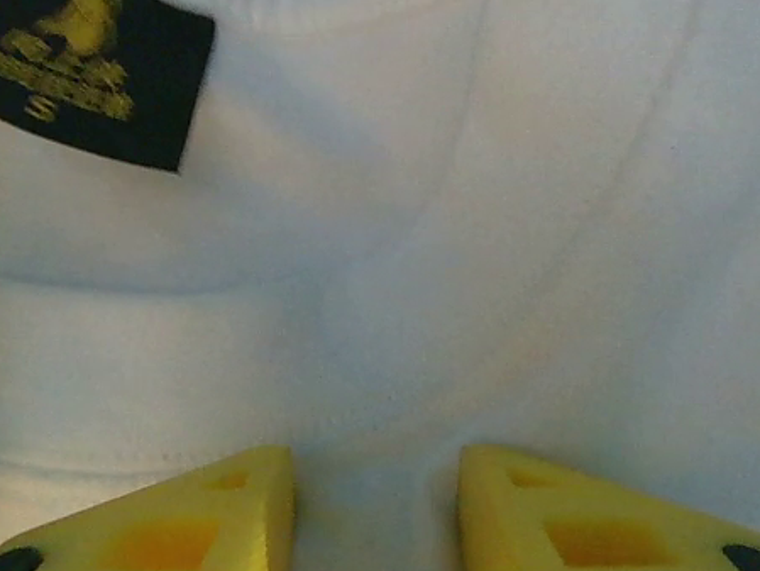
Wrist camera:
[INFO] lateral correction for the t-shirt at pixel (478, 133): Right.
[INFO] the black label at pixel (61, 53) z-depth: 4.1 inches.
[INFO] Wrist image vertical direction from the tool axis for the t-shirt: Up.
[INFO] the t-shirt z-depth: 4.1 inches.
[INFO] the black label at pixel (61, 53) L/R of the gripper: Left.
[INFO] Up/down (gripper camera) from the tool axis to the black label at pixel (61, 53): Up.
